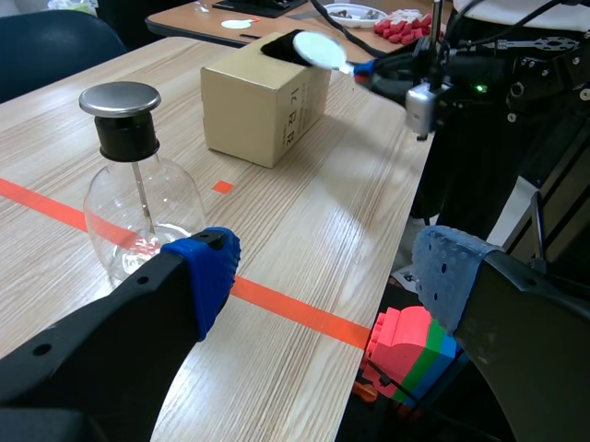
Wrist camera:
[INFO] the flask located at (139,213) camera distance: 265 mm
[INFO] the box located at (262,102) / the flask located at (139,213) distance: 200 mm
[INFO] closer one (the surface at (147,315), the surface at (77,236)): the surface at (147,315)
[INFO] the box located at (262,102) observed depth: 399 mm
